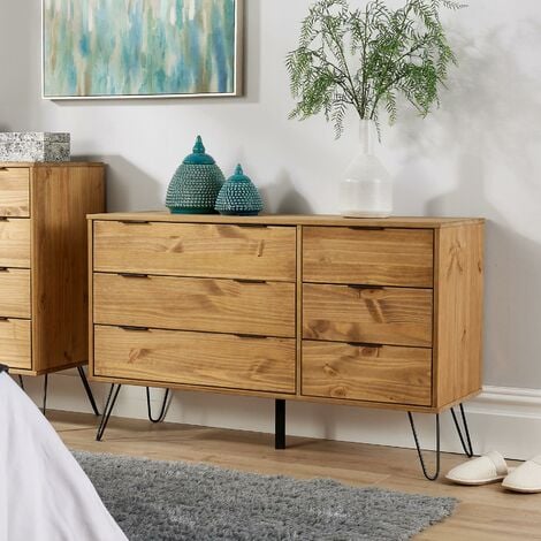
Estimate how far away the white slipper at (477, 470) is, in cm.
456.1
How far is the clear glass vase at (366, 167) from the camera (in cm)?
481.9
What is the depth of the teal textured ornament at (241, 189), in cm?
507.8
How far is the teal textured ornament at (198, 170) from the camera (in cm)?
520.1
